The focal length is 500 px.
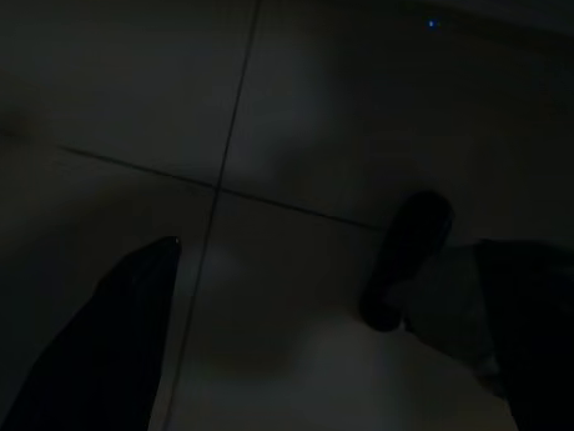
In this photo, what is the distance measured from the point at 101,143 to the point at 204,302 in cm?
21.8

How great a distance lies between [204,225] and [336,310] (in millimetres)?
176

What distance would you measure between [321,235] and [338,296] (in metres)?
0.071

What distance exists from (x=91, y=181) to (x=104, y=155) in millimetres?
35

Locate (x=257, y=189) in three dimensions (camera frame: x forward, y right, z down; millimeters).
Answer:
(559, -33, -30)

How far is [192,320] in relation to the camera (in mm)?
581

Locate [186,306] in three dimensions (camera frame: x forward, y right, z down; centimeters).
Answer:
(58.1, -11.6, 10.4)

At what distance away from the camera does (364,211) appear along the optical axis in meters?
0.549

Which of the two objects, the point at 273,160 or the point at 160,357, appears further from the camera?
the point at 273,160

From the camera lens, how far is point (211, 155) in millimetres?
558

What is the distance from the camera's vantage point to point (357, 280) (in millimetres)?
554

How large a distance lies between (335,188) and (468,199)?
0.144 meters

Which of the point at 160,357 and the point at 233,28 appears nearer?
the point at 160,357

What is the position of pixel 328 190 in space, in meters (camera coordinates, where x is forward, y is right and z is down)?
(0.550, 0.046, -0.028)

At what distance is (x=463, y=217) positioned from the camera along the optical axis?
0.539 meters

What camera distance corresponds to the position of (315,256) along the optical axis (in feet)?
1.824

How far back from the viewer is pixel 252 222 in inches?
21.98

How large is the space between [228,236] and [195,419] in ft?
0.730

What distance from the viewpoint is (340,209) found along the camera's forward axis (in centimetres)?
55.2

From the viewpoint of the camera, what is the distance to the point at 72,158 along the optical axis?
0.580 meters
